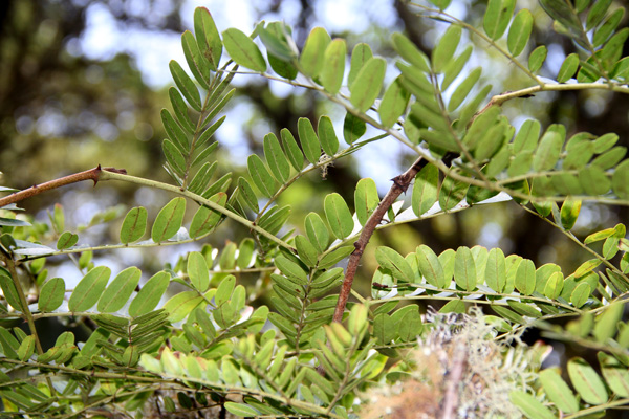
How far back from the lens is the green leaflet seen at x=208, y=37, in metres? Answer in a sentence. From the lens, the green leaflet seen at x=208, y=37 is about 0.273 metres away.
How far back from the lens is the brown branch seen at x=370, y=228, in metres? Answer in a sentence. From the lens, the brown branch seen at x=370, y=228 is about 0.265 metres away.
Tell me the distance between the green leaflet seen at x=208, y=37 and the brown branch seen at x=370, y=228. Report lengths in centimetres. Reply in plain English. Straight-line distance, the green leaflet seen at x=208, y=37 to the brown branch seen at x=370, y=228: 9.2 centimetres.
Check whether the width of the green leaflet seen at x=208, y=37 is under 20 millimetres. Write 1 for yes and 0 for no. 1
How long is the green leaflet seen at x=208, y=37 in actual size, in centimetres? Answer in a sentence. The true length of the green leaflet seen at x=208, y=37, not its pixel size, is 2.4 centimetres.
